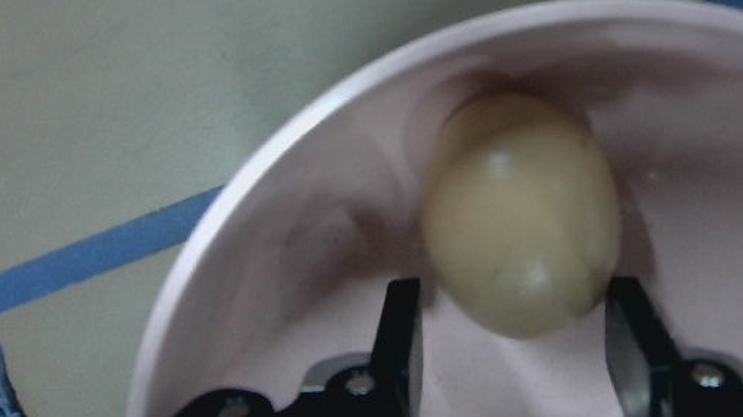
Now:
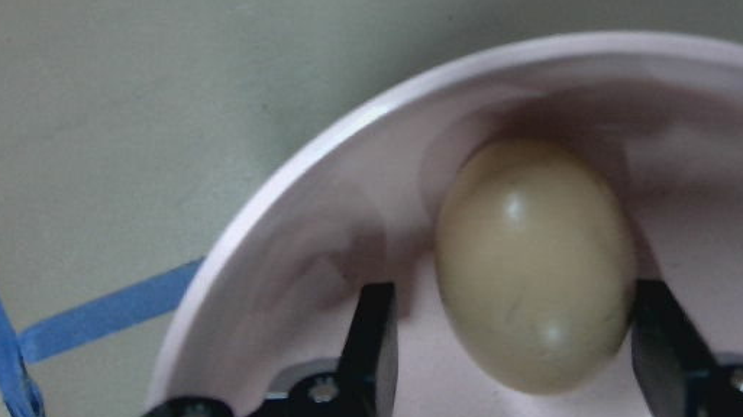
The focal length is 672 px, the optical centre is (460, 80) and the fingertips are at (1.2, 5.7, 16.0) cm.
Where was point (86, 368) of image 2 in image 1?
[47, 320]
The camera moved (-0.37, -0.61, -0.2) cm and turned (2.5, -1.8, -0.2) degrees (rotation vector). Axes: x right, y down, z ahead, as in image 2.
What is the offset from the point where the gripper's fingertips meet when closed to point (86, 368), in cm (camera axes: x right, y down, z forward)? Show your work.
In image 1: (47, 320)
Lens distortion: small
With the camera's turn undone = (47, 320) rotated by (-2.5, 1.8, 0.2) degrees = (68, 347)
Parallax in y = 347 - 368 = -21 px
Pixels from centre = 347 - 80 = 267 px
Depth = (focal length · move down - pixels from centre · move ahead) / parallax = (672 · (-0.61) - 267 · (-0.2)) / (-21) = (-409.92 - (-53.4)) / (-21) = -356.52 / (-21) = 17.0 cm
Right of the camera = (x - centre x) · depth / focal length = (86 - 460) · 17.0 / 672 = -9.5 cm
Down from the camera = (y - centre y) · depth / focal length = (368 - 80) · 17.0 / 672 = 7.3 cm
From the fingertips = (right, down, depth) - fingertips = (-9.5, 7.3, 17.0) - (1.2, 5.7, 16.0) = (-10.7, 1.6, 1.0) cm
Would closing now pinch that exact spot? no
